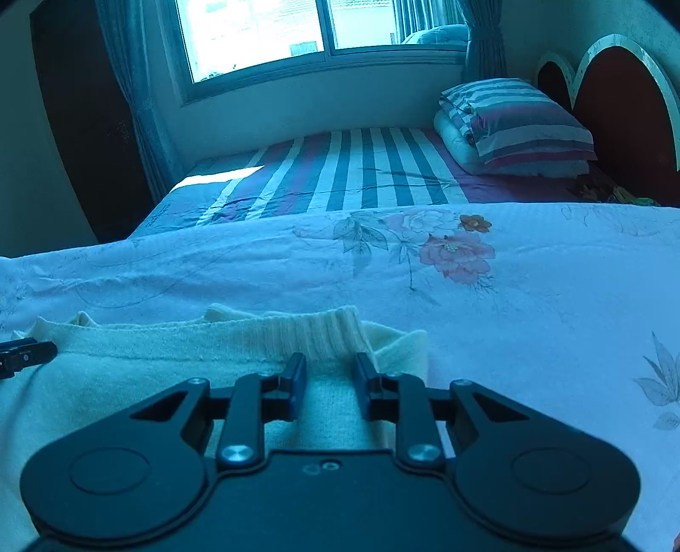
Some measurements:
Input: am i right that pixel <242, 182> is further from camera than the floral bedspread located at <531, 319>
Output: yes
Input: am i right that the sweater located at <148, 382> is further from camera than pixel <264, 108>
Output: no
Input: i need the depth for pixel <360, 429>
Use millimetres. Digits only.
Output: 120
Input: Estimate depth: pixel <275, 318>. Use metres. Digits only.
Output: 0.178
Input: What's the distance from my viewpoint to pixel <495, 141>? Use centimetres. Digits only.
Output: 85.9
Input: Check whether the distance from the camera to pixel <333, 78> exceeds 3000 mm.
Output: no
